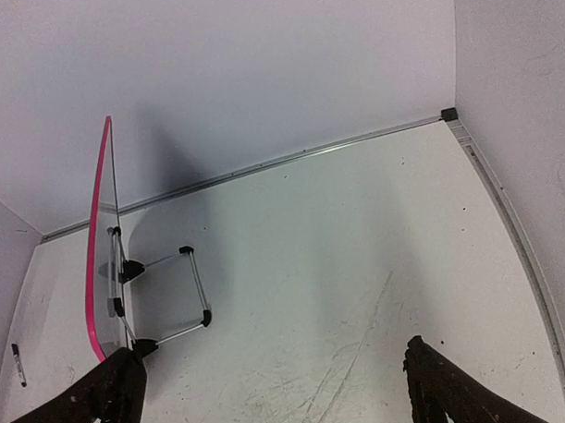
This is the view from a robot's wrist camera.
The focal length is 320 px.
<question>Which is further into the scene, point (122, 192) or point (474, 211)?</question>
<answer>Point (122, 192)</answer>
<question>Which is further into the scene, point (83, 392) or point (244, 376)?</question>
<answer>Point (244, 376)</answer>
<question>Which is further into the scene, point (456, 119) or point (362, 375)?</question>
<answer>Point (456, 119)</answer>
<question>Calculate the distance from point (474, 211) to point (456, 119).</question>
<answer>217 millimetres</answer>
